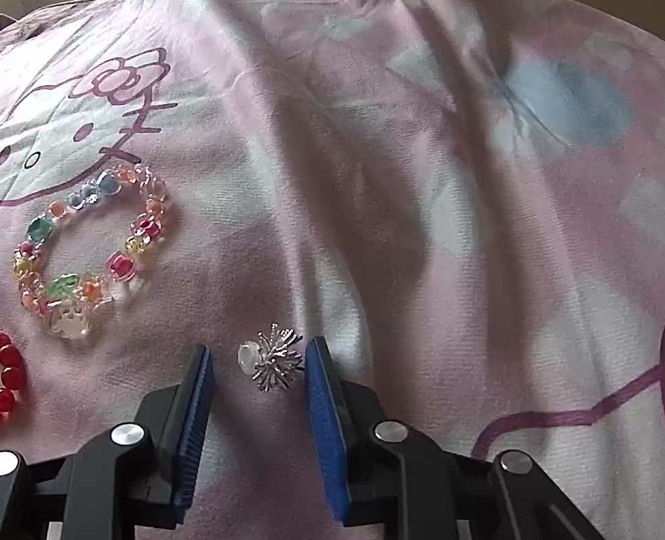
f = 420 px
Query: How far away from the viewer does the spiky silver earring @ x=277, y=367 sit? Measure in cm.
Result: Close to 11.8 centimetres.
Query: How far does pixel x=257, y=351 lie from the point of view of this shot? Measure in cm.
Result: I'd estimate 12.1 centimetres.
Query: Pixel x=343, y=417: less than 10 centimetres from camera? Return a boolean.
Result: True
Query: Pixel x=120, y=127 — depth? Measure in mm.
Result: 187 millimetres from the camera.
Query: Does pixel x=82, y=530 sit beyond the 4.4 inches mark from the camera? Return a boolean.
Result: False
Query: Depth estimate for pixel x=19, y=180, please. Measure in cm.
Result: Looks like 18.3 centimetres.
